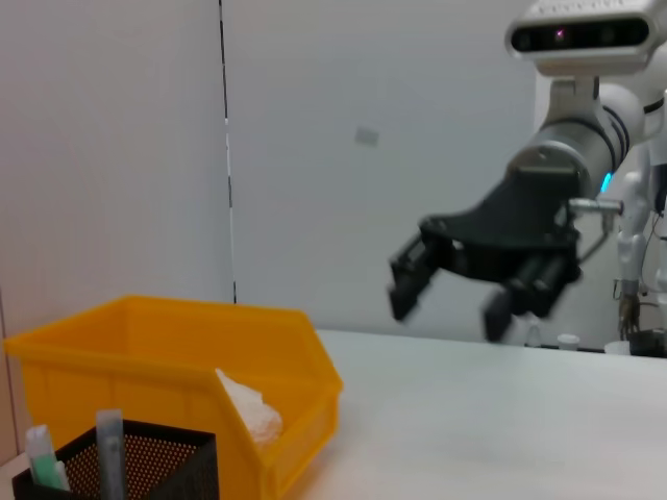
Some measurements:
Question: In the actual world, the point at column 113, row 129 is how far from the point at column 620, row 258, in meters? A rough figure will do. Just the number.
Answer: 1.93

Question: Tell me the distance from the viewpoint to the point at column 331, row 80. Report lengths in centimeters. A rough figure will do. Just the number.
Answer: 81

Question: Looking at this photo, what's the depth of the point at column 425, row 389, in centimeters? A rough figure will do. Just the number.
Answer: 66

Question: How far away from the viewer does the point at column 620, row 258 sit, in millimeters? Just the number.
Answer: 2147

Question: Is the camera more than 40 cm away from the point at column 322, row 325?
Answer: Yes

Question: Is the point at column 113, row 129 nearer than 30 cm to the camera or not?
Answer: No

